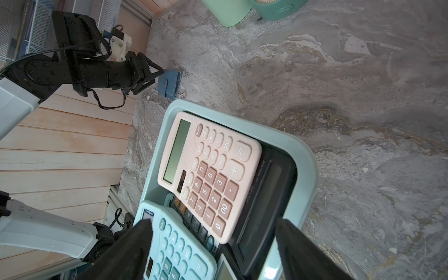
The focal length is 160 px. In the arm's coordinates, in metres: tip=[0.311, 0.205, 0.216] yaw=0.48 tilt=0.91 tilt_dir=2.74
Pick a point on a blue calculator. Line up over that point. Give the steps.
Blue calculator: pixel (179, 247)
Spot straight below the gripper: (265, 206)
Gap right in the picture ≈ -0.122 m
Gap up in the picture ≈ -0.064 m
Picture right, in the arm's axes = (cos(yaw), sin(yaw)) = (cos(0.48), sin(0.48)) = (0.887, 0.462)
Picture up, in the arm's axes = (-sin(yaw), cos(yaw)) = (-0.462, 0.887)
Move = gap right * picture right + gap up * picture up = -0.122 * (0.887, 0.462) + (-0.064) * (-0.462, 0.887) = (-0.079, -0.113) m
Target = tip + move = (0.311, 0.205) + (-0.079, -0.113) = (0.232, 0.092) m
Distance to move = sqrt((-0.079)^2 + (-0.113)^2) = 0.138 m
Lined up already (within 0.02 m)? 0.138 >= 0.02, so no
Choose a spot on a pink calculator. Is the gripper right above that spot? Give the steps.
Pink calculator: pixel (208, 174)
Spot straight below the gripper: (265, 206)
Gap right in the picture ≈ -0.073 m
Gap up in the picture ≈ 0.028 m
Picture right, in the arm's axes = (cos(yaw), sin(yaw)) = (cos(0.48), sin(0.48)) = (0.887, 0.462)
Picture up, in the arm's axes = (-sin(yaw), cos(yaw)) = (-0.462, 0.887)
Move = gap right * picture right + gap up * picture up = -0.073 * (0.887, 0.462) + 0.028 * (-0.462, 0.887) = (-0.078, -0.009) m
Target = tip + move = (0.311, 0.205) + (-0.078, -0.009) = (0.233, 0.196) m
Distance to move = sqrt((-0.078)^2 + (-0.009)^2) = 0.079 m
Lined up (within 0.02 m)? 0.079 >= 0.02, so no
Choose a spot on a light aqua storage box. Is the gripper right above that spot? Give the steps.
Light aqua storage box: pixel (308, 169)
Spot straight below the gripper: (265, 206)
Gap right in the picture ≈ 0.043 m
Gap up in the picture ≈ 0.033 m
Picture right, in the arm's axes = (cos(yaw), sin(yaw)) = (cos(0.48), sin(0.48)) = (0.887, 0.462)
Picture up, in the arm's axes = (-sin(yaw), cos(yaw)) = (-0.462, 0.887)
Move = gap right * picture right + gap up * picture up = 0.043 * (0.887, 0.462) + 0.033 * (-0.462, 0.887) = (0.023, 0.049) m
Target = tip + move = (0.311, 0.205) + (0.023, 0.049) = (0.334, 0.254) m
Distance to move = sqrt(0.023^2 + 0.049^2) = 0.054 m
Lined up (within 0.02 m)? 0.054 >= 0.02, so no
